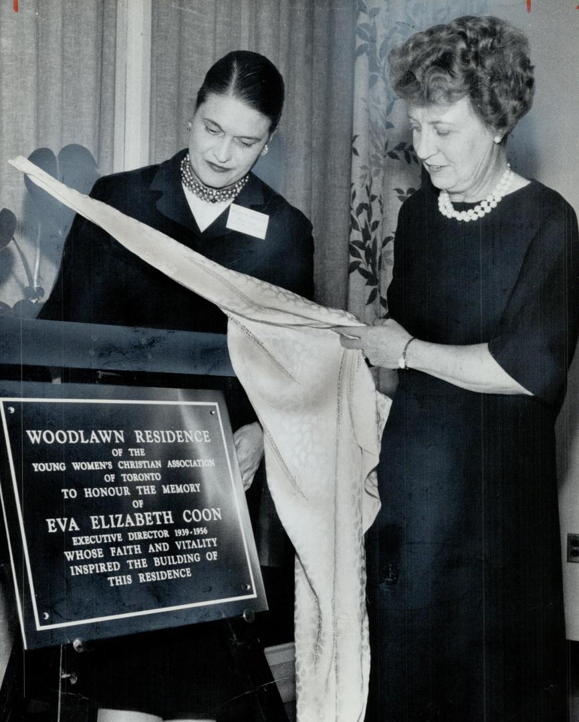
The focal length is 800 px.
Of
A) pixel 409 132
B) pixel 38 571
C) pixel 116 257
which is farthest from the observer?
pixel 409 132

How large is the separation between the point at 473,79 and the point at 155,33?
66 cm

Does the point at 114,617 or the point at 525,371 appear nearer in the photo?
the point at 114,617

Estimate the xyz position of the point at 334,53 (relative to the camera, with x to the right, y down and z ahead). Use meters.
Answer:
(0.11, -0.76, 1.97)

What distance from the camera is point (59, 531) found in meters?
1.32

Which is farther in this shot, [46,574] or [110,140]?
[110,140]

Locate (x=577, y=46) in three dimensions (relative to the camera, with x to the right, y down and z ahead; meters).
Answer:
(0.66, -0.72, 1.81)

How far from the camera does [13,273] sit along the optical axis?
1495 mm

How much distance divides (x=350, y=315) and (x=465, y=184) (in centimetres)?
36

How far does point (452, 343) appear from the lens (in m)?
1.68

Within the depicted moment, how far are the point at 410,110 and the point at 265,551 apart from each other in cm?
101

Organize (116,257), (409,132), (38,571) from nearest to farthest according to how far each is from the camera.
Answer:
1. (38,571)
2. (116,257)
3. (409,132)

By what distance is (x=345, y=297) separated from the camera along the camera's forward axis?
198 centimetres

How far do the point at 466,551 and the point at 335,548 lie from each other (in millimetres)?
279

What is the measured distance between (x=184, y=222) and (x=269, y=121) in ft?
0.97

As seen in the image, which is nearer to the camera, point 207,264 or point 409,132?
point 207,264

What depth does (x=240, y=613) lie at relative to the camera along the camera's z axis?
4.85ft

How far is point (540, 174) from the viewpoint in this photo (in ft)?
5.82

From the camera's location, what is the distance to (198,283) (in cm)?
157

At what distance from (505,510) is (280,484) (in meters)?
0.47

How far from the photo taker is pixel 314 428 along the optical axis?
5.41 ft

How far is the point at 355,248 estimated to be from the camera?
6.58 feet

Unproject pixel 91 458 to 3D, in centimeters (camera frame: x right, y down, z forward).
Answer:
(-34, 17, 138)
